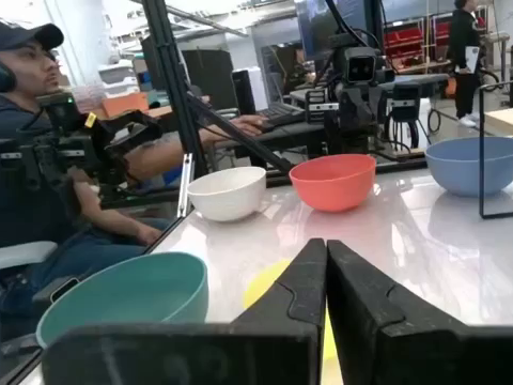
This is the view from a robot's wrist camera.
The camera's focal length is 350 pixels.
Compute the distance along the gripper's forward axis from the finger tips to the bowl at 316,183.

approximately 42.6 cm

